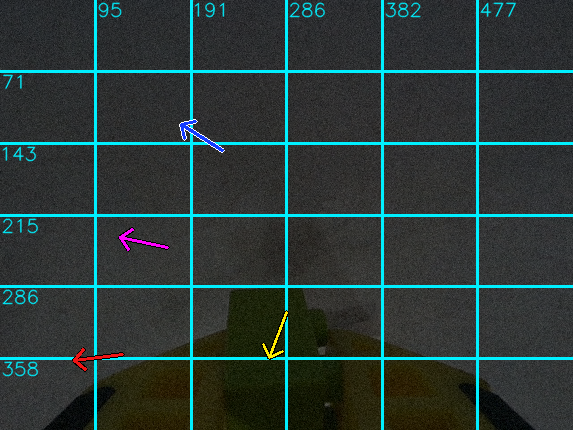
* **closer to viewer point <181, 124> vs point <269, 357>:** Point <269, 357>.
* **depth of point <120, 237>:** 162 mm.
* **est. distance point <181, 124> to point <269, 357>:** 118 mm.
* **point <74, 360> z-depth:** 170 mm.
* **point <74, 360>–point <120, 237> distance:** 66 mm.
